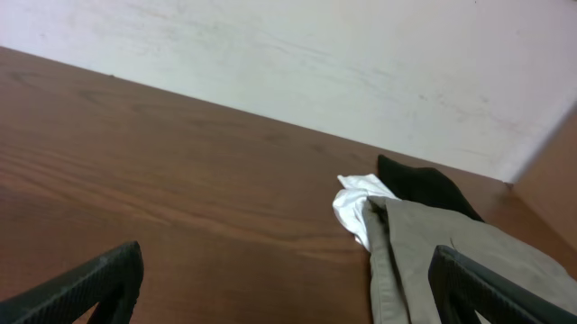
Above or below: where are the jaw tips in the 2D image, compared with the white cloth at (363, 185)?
Below

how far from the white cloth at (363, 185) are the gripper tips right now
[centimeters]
39.2 centimetres

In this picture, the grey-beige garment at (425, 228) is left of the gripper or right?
Right

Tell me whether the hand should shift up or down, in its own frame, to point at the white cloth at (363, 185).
Down

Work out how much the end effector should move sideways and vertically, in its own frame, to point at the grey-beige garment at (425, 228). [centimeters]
Right 15.7 centimetres and down 13.5 centimetres

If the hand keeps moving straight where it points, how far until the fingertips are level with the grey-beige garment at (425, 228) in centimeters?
19.7 centimetres

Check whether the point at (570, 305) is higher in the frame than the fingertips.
No

